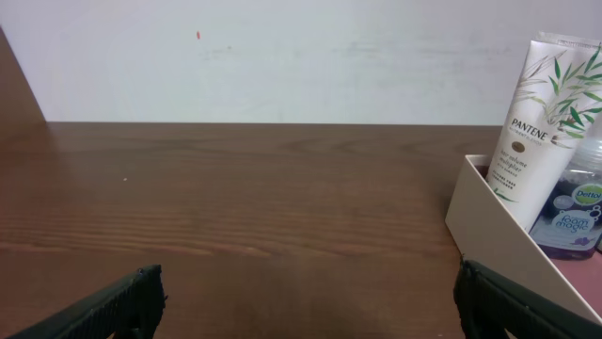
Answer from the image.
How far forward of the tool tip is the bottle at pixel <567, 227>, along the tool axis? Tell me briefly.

I'd say 16.7 cm.

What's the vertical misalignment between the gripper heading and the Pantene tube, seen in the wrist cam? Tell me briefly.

Jog 1.2 cm up.

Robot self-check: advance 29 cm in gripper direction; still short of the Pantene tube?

no

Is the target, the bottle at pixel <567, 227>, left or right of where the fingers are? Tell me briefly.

right

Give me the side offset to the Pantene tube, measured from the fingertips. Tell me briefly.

Close to 19.0 cm right.

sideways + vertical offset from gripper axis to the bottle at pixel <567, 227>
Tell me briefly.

You'd move 25.4 cm right and 10.5 cm down.

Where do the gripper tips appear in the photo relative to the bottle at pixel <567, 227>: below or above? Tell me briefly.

In the photo, the gripper tips are below the bottle at pixel <567, 227>.

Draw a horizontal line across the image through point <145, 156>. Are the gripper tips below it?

Yes.

